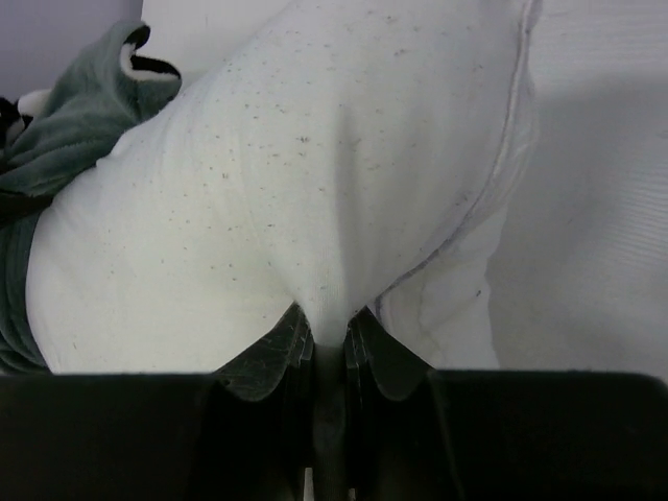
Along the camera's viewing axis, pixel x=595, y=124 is 23.3cm out.
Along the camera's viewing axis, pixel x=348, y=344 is 9.7cm out.
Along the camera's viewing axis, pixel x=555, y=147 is 24.6cm out.
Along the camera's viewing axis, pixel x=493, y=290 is 27.2cm out.
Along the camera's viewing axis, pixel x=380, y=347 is 9.3cm out.
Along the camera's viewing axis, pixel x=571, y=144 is 24.1cm out.
